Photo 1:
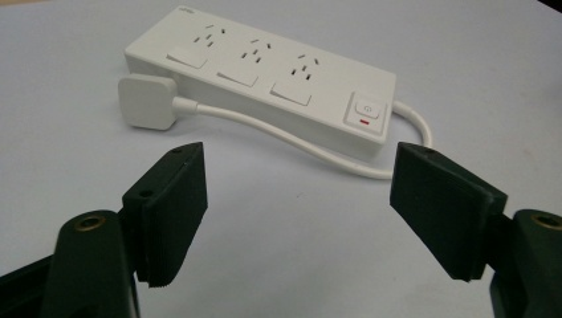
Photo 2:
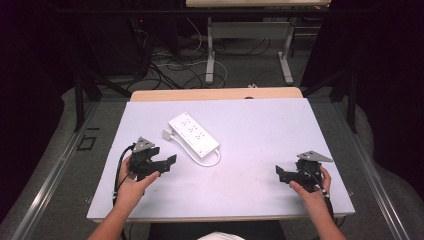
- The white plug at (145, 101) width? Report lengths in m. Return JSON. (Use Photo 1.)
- {"result_m": 0.036}
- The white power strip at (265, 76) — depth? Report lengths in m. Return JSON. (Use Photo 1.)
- {"result_m": 0.226}
